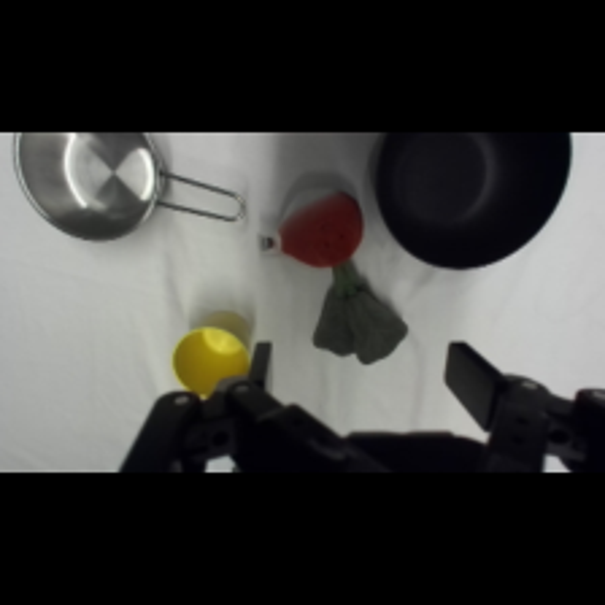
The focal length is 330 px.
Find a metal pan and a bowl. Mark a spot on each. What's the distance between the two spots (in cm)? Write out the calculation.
Metal pan: at (85, 182), depth ≈ 34.3 cm
Bowl: at (471, 195), depth ≈ 35.7 cm
Offset across the image ≈ 41.3 cm
Depth offset = 35.7 − 34.3 = 1.4 cm
Straight-line distance = √(offset across the image² + depth offset²) = √(41.3² + 1.4²) = 41.3 cm
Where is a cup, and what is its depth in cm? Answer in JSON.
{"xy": [209, 357], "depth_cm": 40.2}
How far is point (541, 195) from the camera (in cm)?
31.5
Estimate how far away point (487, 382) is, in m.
0.118
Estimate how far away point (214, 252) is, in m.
0.373
